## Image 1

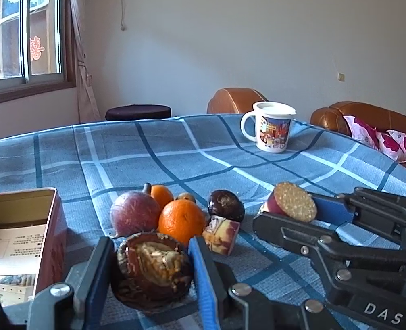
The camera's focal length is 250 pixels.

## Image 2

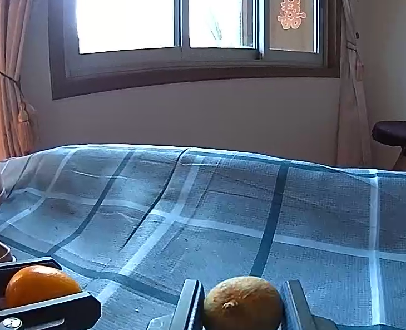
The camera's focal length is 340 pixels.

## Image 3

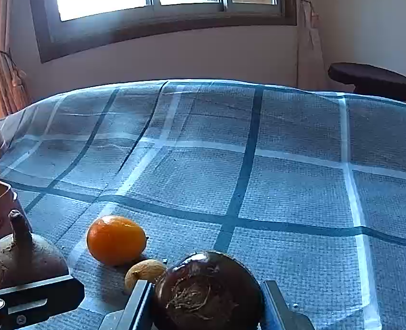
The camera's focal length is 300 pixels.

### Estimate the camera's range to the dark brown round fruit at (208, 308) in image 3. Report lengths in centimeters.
about 9.3 centimeters

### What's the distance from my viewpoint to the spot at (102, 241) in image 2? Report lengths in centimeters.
about 33.9 centimeters

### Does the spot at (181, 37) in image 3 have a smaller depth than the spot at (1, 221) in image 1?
no

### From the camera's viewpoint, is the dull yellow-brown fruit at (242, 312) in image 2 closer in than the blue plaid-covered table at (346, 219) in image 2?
yes

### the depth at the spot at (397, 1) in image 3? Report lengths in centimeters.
about 158.8 centimeters

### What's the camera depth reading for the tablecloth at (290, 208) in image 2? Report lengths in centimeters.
about 34.3 centimeters

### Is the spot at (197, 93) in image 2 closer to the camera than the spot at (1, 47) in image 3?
no

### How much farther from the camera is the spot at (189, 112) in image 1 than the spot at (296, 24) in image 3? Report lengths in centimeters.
54.4 centimeters

